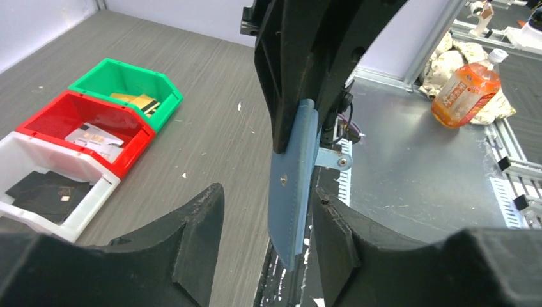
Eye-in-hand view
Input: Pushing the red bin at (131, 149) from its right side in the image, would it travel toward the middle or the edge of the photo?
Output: the edge
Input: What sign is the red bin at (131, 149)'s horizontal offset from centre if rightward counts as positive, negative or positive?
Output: negative
